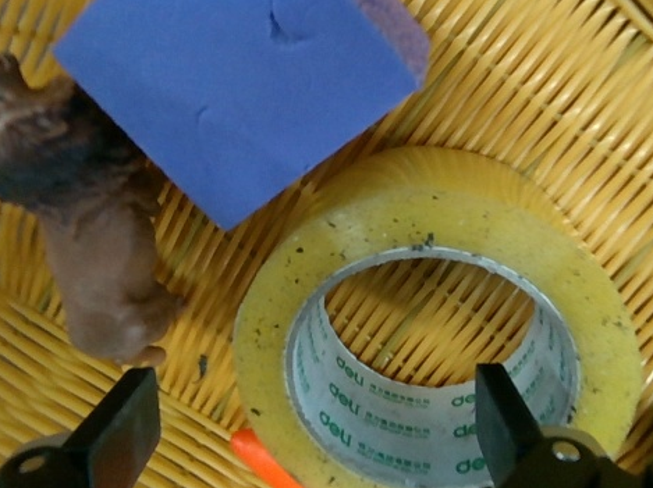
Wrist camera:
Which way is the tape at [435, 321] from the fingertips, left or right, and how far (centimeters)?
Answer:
right: 4.1 cm
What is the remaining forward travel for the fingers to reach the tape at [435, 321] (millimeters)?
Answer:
32 mm
